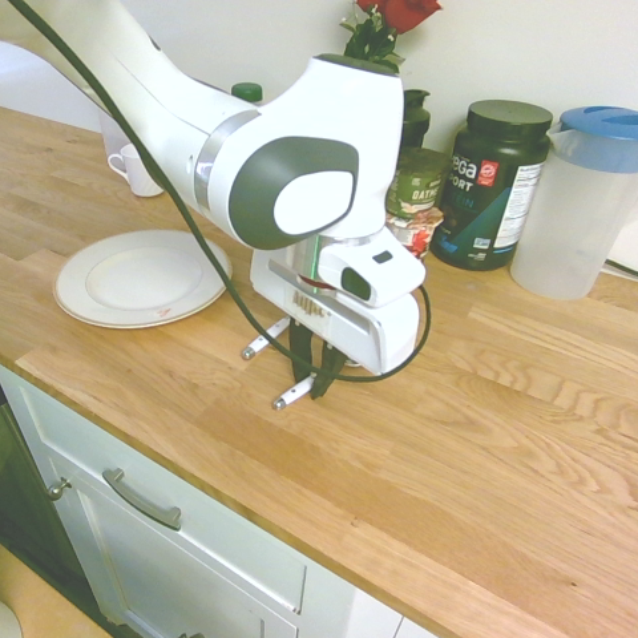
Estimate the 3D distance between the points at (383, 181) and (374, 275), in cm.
7.6
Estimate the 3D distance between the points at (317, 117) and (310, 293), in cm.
19.2
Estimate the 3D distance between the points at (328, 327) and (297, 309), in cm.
4.5
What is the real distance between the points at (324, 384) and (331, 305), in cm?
10.4
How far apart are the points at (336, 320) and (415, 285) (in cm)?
8.4
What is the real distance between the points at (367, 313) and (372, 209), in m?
0.09
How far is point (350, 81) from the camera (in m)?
0.37
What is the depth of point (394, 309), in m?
0.45
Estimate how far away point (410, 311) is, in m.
0.46
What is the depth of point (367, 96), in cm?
37.3
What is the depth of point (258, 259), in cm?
56.3
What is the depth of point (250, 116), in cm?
36.8
